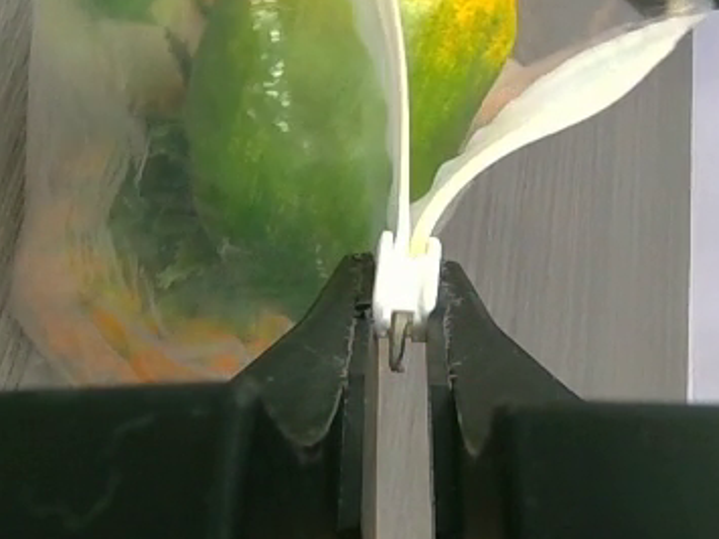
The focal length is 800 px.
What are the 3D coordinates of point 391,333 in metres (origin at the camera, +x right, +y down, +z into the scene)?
(0.005, 0.009, 0.118)

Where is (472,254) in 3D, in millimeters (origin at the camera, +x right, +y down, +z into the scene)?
(74, -10, 514)

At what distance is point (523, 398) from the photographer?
84 millimetres

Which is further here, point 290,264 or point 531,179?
point 531,179

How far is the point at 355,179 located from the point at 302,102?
0.018 metres

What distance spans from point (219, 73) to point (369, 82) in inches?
1.19

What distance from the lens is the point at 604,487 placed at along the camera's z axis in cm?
3.4

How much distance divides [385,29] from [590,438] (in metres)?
0.117

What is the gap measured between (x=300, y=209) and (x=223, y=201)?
20mm

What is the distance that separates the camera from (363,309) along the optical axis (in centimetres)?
12.1

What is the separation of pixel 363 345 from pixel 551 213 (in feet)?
1.646

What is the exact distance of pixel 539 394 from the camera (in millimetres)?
85

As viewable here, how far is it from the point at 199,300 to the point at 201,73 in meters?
0.060

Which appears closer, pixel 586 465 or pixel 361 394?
pixel 586 465

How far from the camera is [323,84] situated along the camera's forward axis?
0.483 feet

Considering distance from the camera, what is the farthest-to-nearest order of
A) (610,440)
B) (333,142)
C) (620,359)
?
1. (620,359)
2. (333,142)
3. (610,440)

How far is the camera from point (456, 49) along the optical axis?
161mm

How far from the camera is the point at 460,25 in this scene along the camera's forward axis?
161mm

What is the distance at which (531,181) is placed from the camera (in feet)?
1.874

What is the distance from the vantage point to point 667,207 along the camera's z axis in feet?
2.379

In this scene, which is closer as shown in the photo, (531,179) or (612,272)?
(531,179)

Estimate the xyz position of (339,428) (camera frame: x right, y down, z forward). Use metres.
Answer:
(-0.002, 0.015, 0.079)

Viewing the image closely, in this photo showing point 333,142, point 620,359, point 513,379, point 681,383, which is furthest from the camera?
point 681,383
